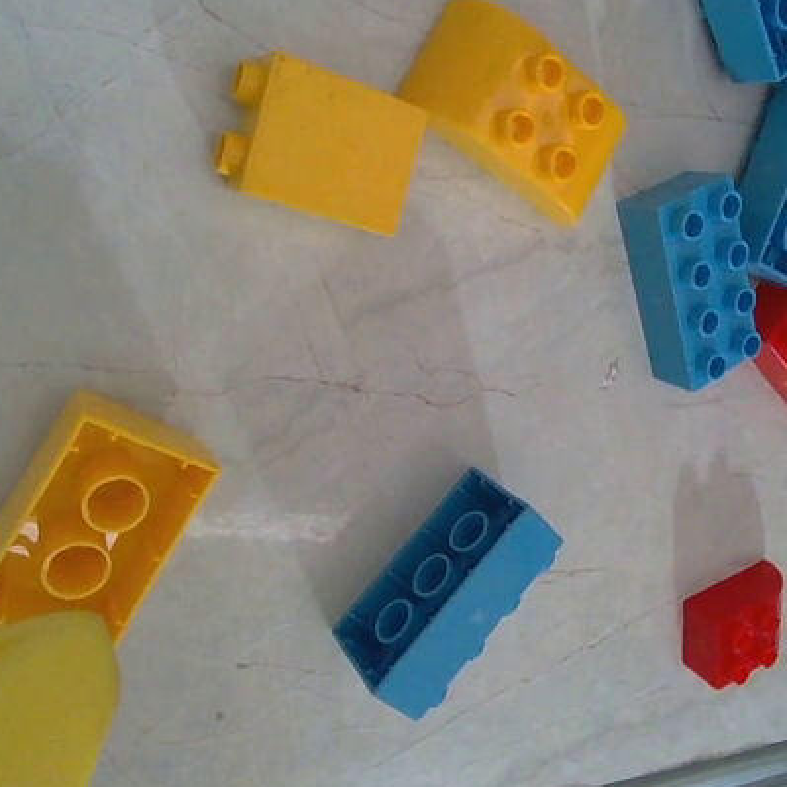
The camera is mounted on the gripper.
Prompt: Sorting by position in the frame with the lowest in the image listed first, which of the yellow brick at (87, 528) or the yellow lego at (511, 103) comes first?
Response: the yellow brick

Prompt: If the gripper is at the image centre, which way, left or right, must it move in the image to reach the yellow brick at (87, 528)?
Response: left

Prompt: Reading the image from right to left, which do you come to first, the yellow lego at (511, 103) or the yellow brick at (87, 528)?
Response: the yellow lego

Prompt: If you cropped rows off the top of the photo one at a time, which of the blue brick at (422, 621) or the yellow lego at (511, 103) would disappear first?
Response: the yellow lego

